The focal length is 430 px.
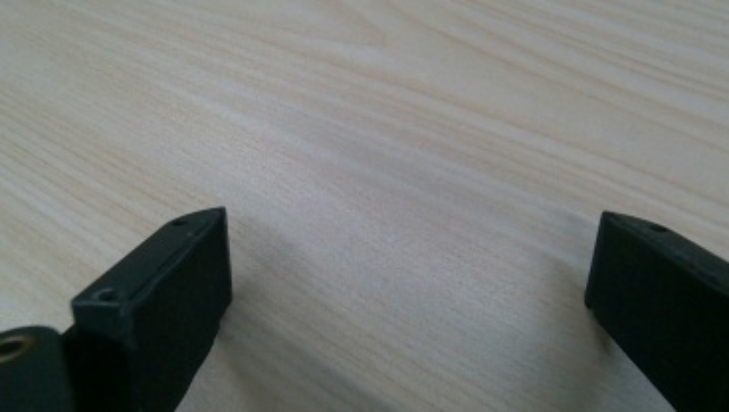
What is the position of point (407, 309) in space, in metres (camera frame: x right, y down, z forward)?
(0.010, 0.024, 0.102)

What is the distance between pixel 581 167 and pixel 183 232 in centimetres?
10.4

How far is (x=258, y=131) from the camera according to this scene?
0.410 feet

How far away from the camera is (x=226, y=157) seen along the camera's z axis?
0.397ft

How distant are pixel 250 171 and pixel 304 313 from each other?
0.140ft

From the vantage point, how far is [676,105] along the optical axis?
0.424 ft

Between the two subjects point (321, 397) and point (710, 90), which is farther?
point (710, 90)

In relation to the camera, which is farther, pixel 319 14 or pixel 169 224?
pixel 319 14

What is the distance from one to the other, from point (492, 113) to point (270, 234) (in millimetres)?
73

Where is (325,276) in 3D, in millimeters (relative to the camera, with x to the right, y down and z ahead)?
(-9, 17, 106)

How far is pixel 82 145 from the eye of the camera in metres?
0.12

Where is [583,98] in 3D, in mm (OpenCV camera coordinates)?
(67, -33, 131)

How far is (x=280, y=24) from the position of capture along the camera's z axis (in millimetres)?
146

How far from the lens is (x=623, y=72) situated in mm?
135

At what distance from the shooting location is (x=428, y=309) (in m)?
0.10

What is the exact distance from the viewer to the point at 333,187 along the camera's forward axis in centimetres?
11.7

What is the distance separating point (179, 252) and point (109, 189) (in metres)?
0.07

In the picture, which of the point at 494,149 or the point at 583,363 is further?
the point at 494,149

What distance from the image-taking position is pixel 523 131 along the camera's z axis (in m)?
0.12

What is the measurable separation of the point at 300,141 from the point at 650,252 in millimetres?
88

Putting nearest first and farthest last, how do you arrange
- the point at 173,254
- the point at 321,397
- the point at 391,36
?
1. the point at 173,254
2. the point at 321,397
3. the point at 391,36

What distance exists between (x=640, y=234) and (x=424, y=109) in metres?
0.07

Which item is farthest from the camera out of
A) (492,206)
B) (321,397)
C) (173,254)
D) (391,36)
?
(391,36)
